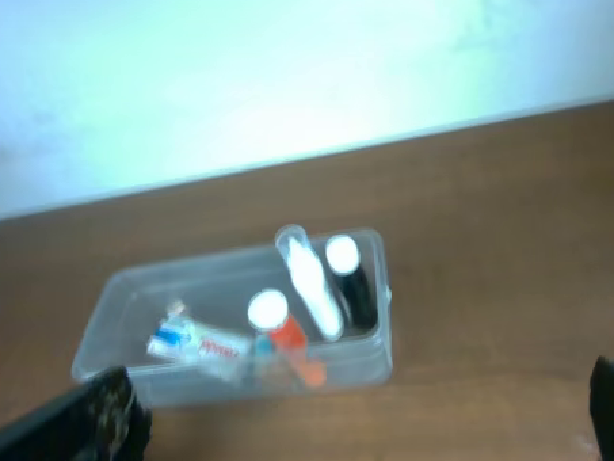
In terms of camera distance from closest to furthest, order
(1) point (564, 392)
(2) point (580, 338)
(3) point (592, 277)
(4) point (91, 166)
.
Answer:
1. (1) point (564, 392)
2. (2) point (580, 338)
3. (3) point (592, 277)
4. (4) point (91, 166)

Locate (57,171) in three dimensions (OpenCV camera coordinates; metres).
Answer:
(-0.439, -0.104, 0.813)

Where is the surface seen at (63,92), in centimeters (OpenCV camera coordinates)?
(-36.9, -20.9, 69.7)

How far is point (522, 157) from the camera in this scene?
601 mm

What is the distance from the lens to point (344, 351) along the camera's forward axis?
0.39 meters

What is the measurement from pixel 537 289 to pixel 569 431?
150 millimetres

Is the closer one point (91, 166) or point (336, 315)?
point (336, 315)

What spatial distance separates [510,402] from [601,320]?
0.421 feet

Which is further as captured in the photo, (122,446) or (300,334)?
(300,334)

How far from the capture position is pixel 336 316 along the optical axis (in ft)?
1.53

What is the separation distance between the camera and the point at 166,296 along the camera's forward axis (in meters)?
0.56

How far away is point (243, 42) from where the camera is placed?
2.034 ft

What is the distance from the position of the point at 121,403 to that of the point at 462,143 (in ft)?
2.15

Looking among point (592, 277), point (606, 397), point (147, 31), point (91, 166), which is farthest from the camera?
point (91, 166)

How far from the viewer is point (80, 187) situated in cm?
83.6

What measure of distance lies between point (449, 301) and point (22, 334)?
59.9 cm

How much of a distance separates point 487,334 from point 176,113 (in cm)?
55.6

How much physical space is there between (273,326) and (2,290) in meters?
0.60

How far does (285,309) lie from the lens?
1.228 feet

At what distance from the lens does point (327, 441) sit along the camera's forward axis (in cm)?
42.6

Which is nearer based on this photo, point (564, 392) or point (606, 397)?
point (606, 397)

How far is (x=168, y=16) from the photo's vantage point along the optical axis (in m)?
0.60

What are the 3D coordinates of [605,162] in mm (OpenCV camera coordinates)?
(397, -91, 550)
